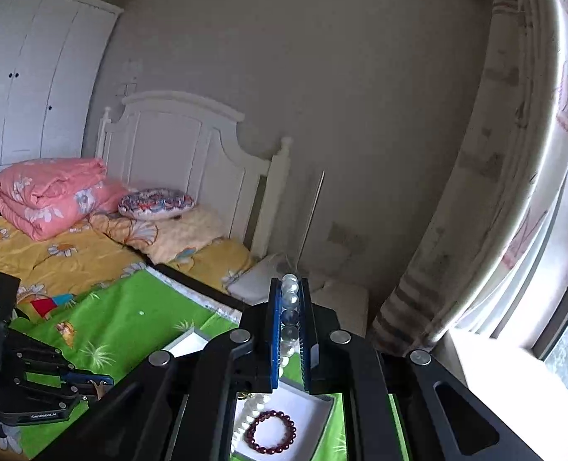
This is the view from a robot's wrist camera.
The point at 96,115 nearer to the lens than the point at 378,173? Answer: no
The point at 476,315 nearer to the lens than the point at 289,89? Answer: yes
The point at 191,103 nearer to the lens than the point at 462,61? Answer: no
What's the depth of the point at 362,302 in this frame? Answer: about 105.1cm
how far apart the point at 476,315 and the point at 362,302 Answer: about 55.2cm
